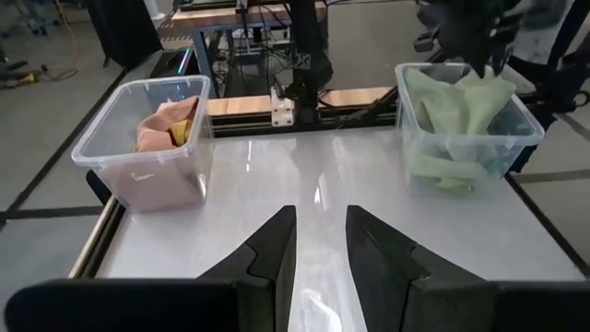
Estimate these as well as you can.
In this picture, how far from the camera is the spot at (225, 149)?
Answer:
68.5 cm
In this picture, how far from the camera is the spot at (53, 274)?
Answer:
147.2 cm
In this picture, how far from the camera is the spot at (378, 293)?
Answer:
7.6 cm
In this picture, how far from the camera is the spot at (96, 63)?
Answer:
347.9 cm
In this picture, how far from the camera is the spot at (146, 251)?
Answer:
49.9 cm
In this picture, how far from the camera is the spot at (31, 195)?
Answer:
191.8 cm
